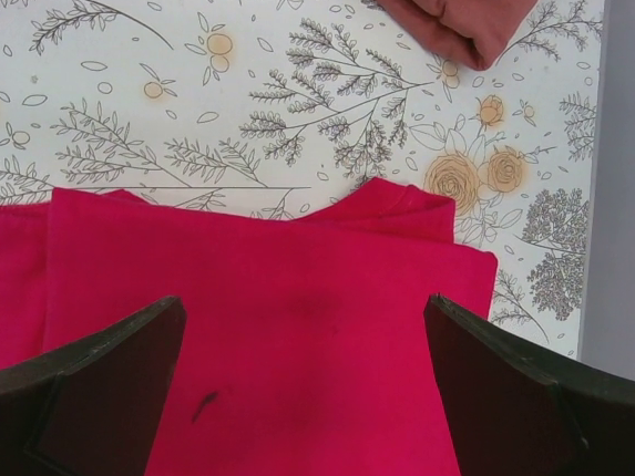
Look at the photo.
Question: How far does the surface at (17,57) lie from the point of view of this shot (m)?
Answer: 0.20 m

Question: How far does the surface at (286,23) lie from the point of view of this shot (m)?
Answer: 0.24 m

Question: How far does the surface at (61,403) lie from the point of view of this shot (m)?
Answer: 0.07 m

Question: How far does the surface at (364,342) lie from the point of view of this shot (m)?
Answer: 0.24 m

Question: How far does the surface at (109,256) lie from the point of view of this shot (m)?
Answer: 0.19 m

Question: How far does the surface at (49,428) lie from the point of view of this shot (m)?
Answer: 0.07 m

